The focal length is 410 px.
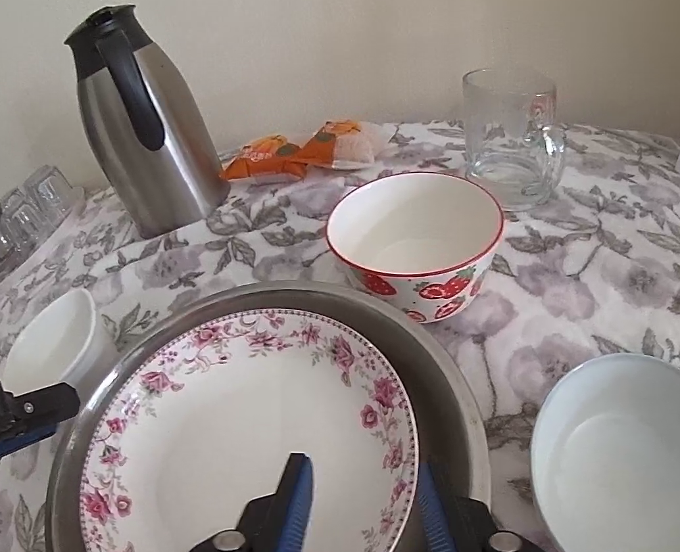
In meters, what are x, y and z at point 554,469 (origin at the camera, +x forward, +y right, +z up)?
(0.152, 0.100, -0.086)

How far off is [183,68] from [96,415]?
51.5 cm

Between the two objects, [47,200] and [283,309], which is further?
[47,200]

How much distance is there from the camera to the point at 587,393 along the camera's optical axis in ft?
0.535

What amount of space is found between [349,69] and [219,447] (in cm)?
49.9

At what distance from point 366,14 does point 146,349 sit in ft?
1.562

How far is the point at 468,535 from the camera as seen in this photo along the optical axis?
0.070m

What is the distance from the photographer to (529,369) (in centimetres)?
22.2

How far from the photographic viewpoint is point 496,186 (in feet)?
1.100

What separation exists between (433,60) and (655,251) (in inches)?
14.61

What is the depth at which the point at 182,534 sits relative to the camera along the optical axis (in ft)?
0.545

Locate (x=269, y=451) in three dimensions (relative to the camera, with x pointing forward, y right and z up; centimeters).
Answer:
(19.4, -3.8, -9.0)

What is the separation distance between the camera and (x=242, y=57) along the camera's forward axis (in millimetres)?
510

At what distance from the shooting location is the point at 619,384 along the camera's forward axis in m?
0.161

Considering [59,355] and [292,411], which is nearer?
[292,411]

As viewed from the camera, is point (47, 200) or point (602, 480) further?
point (47, 200)

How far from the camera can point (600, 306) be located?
24.3 cm
